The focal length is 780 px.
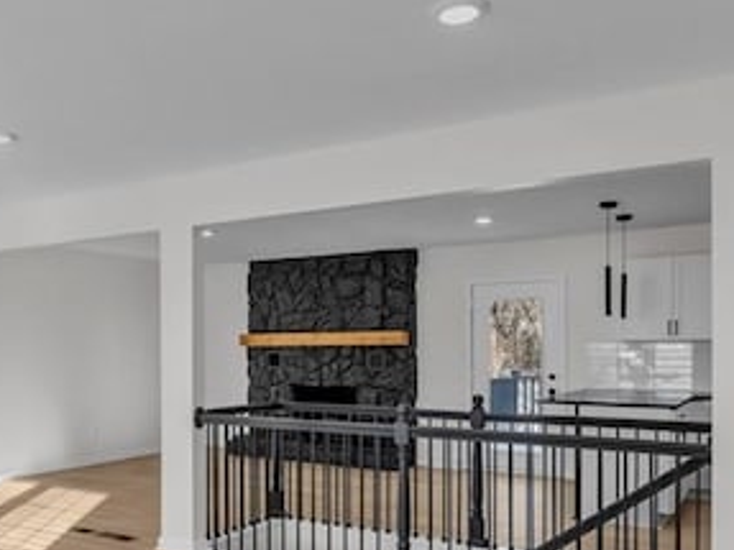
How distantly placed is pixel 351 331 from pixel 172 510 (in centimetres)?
427

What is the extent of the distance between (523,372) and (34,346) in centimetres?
499

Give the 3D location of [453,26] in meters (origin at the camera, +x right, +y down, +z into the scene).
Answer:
(0.28, -0.85, 2.89)

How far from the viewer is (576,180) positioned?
154 inches

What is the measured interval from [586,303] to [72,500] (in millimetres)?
5064

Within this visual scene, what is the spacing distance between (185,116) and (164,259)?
1.42 meters

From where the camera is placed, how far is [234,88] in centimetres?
338

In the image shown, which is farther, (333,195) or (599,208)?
(599,208)

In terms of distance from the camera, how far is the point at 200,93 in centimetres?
342

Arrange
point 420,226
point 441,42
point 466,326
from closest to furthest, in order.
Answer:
point 441,42
point 420,226
point 466,326

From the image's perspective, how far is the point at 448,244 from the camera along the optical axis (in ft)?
27.2

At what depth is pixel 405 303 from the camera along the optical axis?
337 inches

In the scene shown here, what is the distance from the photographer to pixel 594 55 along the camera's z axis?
127 inches

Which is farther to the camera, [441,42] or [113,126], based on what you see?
[113,126]

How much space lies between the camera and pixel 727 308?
3.41 meters

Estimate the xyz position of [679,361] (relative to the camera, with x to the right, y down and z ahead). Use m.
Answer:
(2.75, 0.82, 7.48)

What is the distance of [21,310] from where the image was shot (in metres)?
7.51

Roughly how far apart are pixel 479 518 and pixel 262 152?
107 inches

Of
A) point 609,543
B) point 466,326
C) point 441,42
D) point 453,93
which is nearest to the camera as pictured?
point 441,42

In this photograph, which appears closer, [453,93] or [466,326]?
[453,93]

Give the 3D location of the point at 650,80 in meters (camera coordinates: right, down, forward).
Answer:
(1.13, -0.78, 3.53)

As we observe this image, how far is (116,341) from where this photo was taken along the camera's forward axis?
8.62m

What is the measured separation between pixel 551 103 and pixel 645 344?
4.41 meters
